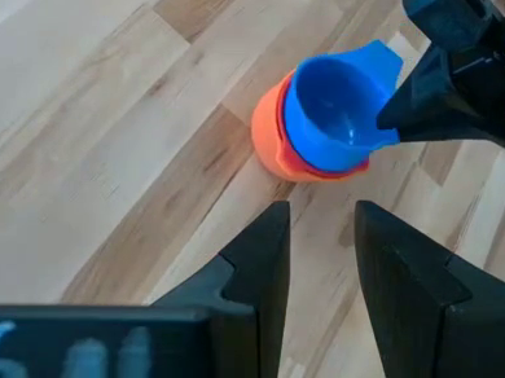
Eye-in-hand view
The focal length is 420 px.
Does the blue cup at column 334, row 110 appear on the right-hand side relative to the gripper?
Yes.
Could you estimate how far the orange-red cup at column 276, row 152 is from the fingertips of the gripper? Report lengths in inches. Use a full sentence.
Measured at the fingertips, my distance to the orange-red cup at column 276, row 152 is 7.1 in.
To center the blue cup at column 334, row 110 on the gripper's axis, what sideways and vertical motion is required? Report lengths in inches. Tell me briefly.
Shift 0.8 in right and 0.8 in down.
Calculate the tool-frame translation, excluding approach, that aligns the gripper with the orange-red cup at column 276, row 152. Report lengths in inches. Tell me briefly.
The gripper should go 0.8 in left and 1.8 in down.
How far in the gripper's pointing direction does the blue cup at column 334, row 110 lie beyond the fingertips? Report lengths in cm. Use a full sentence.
The along-axis distance from the fingertips to the blue cup at column 334, row 110 works out to 19.4 cm.
